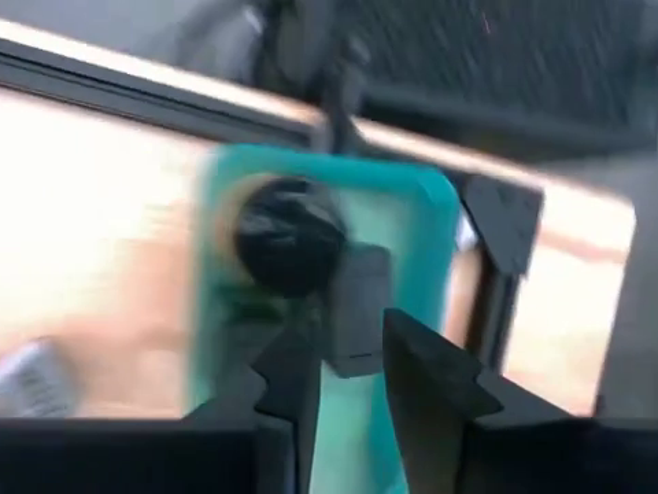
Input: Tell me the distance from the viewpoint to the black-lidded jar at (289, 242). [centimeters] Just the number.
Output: 15.7
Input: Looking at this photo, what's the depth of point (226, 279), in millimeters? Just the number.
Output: 181
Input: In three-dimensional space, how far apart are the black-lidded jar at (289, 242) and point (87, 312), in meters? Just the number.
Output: 0.146
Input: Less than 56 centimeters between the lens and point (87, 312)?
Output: yes
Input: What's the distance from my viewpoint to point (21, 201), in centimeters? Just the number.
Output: 22.0
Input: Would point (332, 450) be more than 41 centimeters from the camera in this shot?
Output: no
